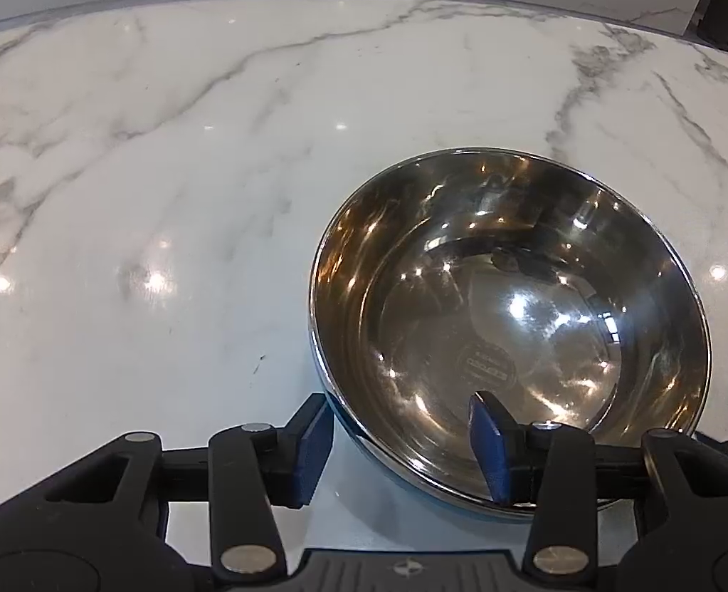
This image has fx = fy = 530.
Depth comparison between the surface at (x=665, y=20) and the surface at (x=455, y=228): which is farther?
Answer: surface at (x=665, y=20)
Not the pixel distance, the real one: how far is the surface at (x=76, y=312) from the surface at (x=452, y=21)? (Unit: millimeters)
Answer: 339
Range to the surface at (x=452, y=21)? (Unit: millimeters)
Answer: 376
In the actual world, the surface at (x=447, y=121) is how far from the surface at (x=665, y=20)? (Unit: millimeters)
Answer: 1451
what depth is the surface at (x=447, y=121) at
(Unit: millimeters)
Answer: 302
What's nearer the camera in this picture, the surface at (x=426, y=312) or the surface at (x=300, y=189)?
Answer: surface at (x=426, y=312)
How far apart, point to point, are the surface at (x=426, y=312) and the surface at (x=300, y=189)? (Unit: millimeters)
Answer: 127
